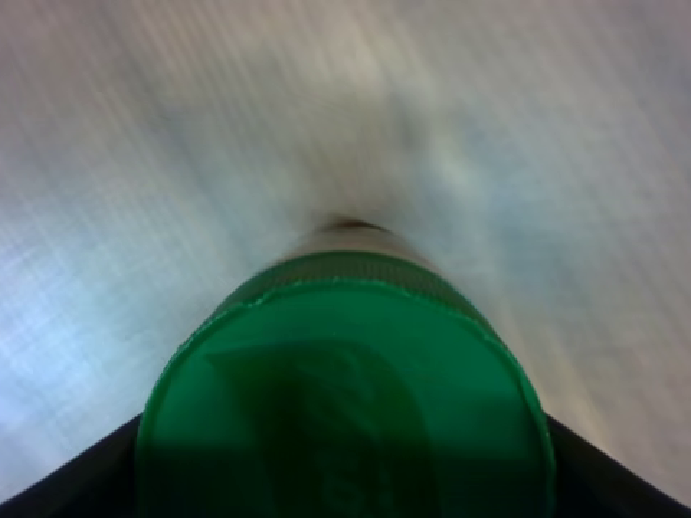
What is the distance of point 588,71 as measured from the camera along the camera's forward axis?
144mm

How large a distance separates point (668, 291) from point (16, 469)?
23.1cm

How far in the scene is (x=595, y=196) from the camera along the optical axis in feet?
0.488

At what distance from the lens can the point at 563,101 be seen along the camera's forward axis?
0.476ft

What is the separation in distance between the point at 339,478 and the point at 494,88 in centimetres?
12.4

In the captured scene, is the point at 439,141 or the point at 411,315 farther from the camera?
the point at 439,141

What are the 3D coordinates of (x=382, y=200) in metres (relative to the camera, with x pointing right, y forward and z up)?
(0.012, 0.150, 0.019)

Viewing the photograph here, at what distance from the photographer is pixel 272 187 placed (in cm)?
14.9

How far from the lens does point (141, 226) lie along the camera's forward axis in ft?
0.497

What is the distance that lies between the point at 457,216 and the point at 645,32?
81mm

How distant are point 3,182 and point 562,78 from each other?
0.181 meters

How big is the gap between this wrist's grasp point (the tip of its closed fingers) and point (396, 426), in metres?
0.029

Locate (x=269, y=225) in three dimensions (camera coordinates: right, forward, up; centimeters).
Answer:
(-2.4, 15.1, 1.1)

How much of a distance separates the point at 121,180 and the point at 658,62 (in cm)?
17.4

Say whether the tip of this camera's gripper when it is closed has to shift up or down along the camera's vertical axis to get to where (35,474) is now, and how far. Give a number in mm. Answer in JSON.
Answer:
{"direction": "down", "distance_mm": 41}

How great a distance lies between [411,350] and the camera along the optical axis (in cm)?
6.7

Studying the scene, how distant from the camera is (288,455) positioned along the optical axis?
69 mm

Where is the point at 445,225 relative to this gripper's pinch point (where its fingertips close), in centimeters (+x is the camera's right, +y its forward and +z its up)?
(3.1, 5.6, 4.5)

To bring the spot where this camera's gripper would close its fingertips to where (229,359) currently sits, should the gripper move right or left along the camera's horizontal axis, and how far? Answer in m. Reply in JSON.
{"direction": "left", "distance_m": 0.018}

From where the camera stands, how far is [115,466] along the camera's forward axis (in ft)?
0.225

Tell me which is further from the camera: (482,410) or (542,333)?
(542,333)

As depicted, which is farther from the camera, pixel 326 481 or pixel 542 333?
pixel 542 333

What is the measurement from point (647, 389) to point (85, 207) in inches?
7.75

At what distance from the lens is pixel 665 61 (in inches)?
5.64

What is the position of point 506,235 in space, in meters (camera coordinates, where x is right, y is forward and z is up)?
(0.052, 0.151, 0.008)
